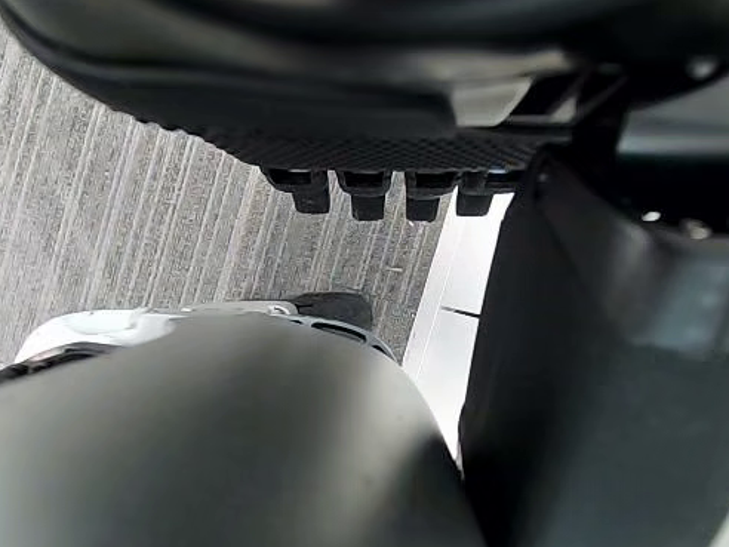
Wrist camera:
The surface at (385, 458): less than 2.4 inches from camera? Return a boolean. false
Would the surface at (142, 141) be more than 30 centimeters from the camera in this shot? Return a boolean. true
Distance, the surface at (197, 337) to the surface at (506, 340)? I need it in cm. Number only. 7.8
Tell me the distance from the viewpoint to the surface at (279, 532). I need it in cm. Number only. 6.3
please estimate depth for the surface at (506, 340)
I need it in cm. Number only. 6.1
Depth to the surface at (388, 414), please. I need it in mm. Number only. 88
